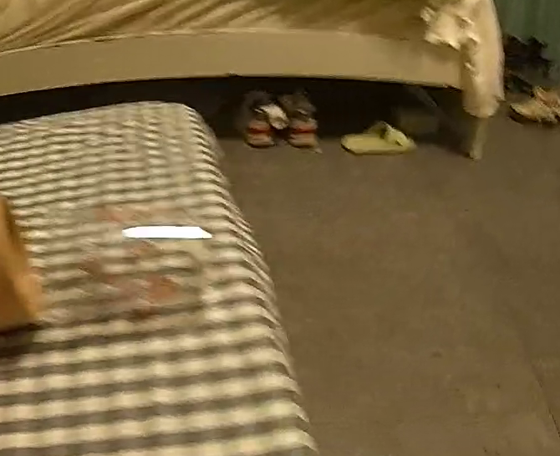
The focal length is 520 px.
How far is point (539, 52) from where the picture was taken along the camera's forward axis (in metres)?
2.856

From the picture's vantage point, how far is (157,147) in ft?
1.615

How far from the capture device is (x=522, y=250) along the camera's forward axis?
50.83 inches

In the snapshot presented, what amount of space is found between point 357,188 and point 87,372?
1225mm

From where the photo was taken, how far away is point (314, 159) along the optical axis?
1.552 metres

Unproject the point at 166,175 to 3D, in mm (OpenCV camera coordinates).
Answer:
(-99, -48, 450)

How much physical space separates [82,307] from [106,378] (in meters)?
0.058

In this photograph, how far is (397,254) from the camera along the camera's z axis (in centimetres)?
122.0

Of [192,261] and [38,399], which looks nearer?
[38,399]

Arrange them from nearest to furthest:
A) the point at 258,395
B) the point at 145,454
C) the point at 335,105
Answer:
1. the point at 145,454
2. the point at 258,395
3. the point at 335,105

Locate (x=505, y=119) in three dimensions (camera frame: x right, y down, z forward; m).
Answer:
(0.968, -0.486, 2.027)

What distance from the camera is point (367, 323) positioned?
102.9 centimetres

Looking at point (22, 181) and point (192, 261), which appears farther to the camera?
point (22, 181)

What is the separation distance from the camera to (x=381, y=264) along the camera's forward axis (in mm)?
1180

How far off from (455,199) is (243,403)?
1.313m

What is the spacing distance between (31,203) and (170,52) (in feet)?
3.509

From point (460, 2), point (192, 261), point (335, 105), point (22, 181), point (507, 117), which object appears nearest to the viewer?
point (192, 261)

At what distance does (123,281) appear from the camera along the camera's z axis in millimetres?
279

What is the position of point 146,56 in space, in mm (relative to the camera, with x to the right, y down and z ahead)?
(-351, -491, 1364)

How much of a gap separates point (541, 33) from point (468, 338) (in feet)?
9.162

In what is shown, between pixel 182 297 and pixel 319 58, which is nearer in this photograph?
pixel 182 297

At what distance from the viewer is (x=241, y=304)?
0.325 meters

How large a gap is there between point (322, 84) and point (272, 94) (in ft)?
0.669
